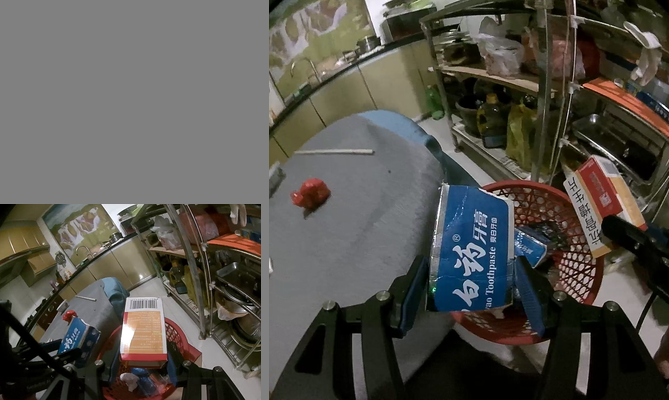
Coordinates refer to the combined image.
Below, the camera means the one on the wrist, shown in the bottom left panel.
Quick check: the orange carton near (144, 329) wider than 2.9 inches?
(A) Yes
(B) No
=> B
depth from camera for the orange carton near (144, 329)
(A) 2.5 inches
(B) 4.3 inches
(C) 1.4 inches
=> B
